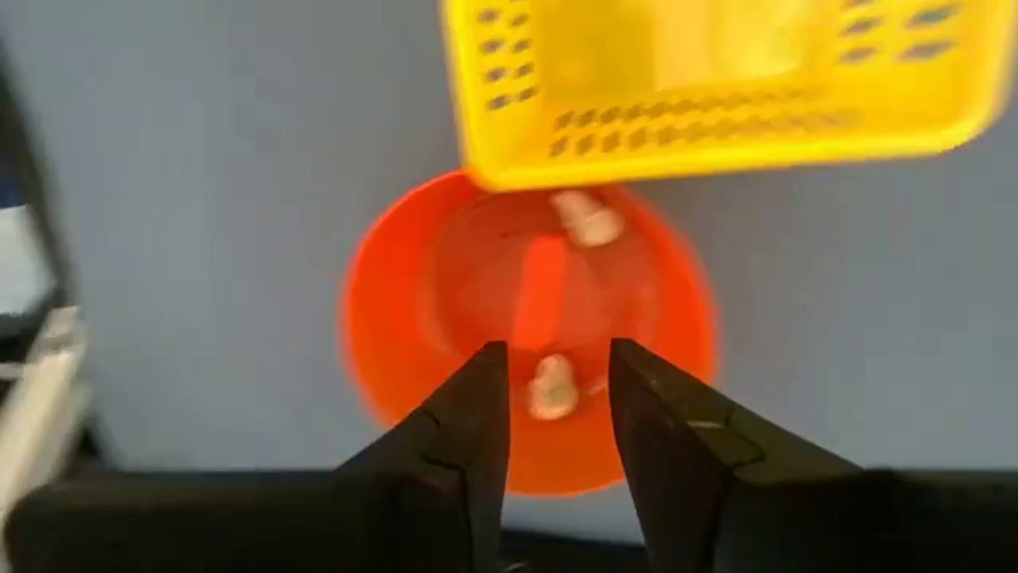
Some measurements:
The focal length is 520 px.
How wide must the gripper open to fit around the small white trinket at <552, 387>, in inches? Leave out the unit. 0.7
How far away does the orange bowl at <527, 327> sit from the point where this was shot, in inches? Leave out the unit. 8.1
How far does the small white trinket at <552, 387> lie from the point of view of this shot, in inches? Leave out the unit. 8.0
